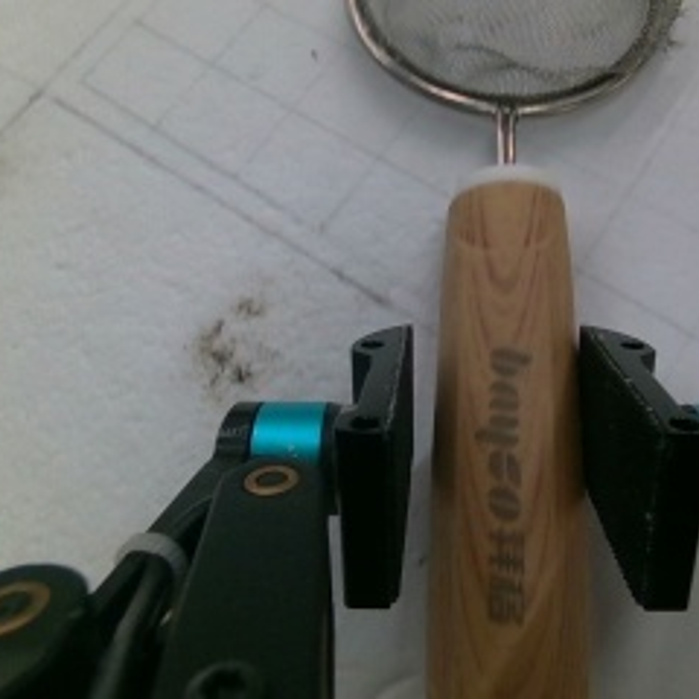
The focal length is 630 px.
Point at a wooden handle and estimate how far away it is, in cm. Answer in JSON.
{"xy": [508, 557], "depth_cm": 7.9}
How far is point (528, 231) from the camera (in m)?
0.10
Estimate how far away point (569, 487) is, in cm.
8.5
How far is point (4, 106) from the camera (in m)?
0.15
